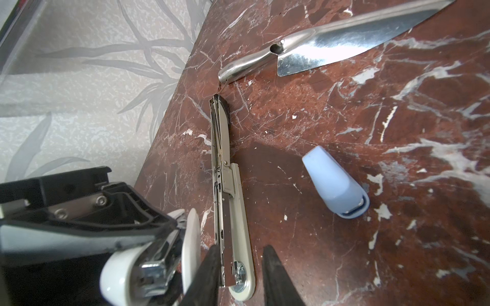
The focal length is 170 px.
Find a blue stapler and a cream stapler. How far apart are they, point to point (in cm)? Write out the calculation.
Blue stapler: pixel (333, 182), depth ≈ 13.0 cm
Cream stapler: pixel (233, 212), depth ≈ 22.6 cm
Difference across the image ≈ 9.4 cm
Depth difference = 22.6 - 13.0 = 9.6 cm
Distance = √(difference across the image² + depth difference²) = √(9.4² + 9.6²) = 13.4 cm
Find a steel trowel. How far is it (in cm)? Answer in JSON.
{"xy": [331, 39], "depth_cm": 19.8}
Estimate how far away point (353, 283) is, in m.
0.13
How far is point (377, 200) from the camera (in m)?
0.14
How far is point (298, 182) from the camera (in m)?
0.19
